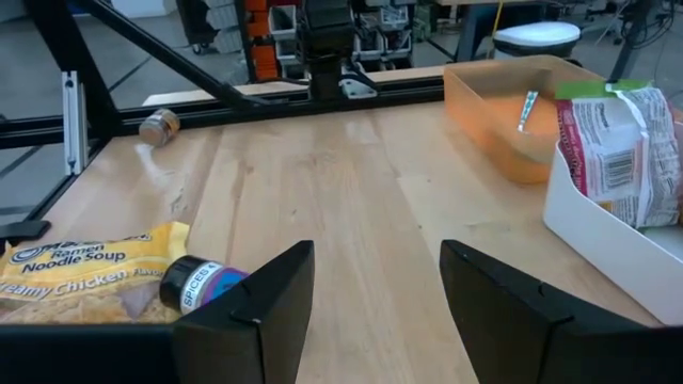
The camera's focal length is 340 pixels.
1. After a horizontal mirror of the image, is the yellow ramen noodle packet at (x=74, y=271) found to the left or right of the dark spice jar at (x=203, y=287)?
right
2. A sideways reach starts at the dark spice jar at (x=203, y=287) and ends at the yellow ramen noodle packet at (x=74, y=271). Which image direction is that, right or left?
left
